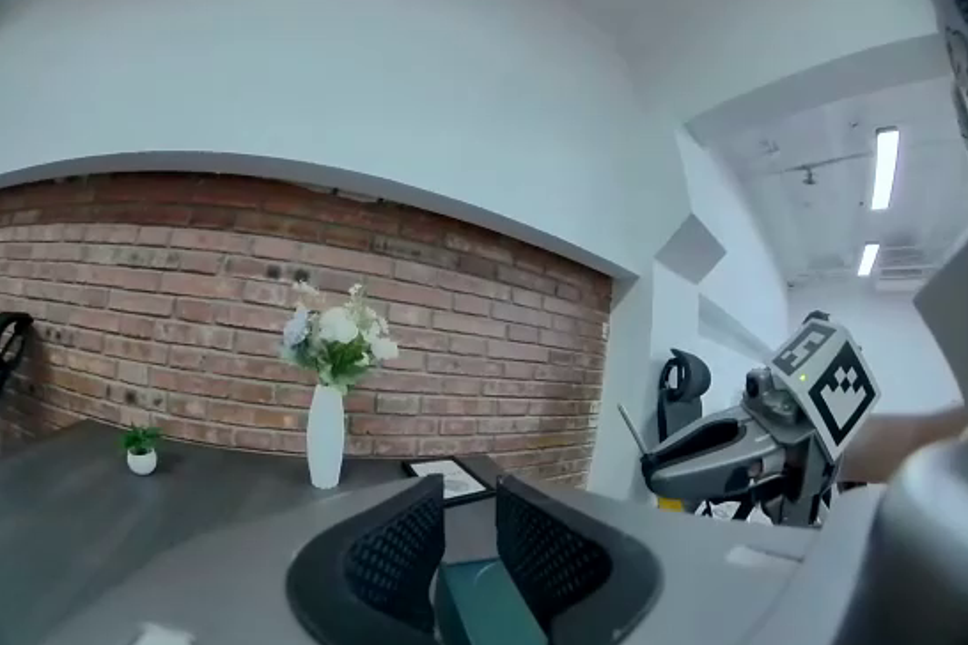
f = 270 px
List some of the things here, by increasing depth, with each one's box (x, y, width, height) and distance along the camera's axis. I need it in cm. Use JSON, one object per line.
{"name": "white flower bouquet", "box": [282, 282, 117, 111], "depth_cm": 41.6}
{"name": "white vase", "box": [307, 385, 37, 104], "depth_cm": 47.5}
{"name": "black office chair", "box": [658, 349, 53, 92], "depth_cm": 68.4}

